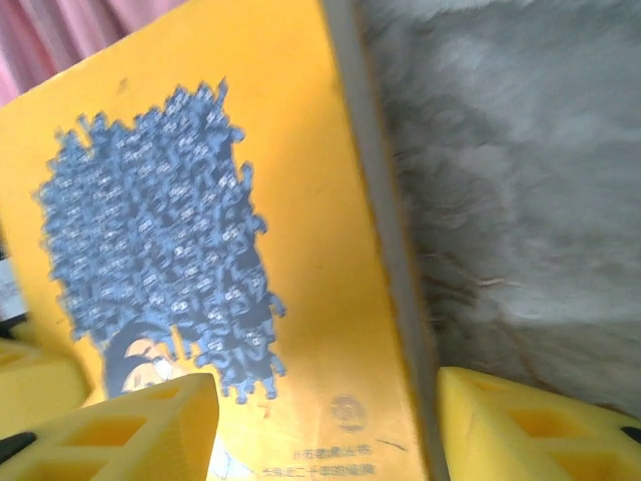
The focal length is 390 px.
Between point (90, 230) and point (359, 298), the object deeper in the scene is point (90, 230).
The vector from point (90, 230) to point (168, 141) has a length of 4.5 cm.
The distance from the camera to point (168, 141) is 10.5 cm.
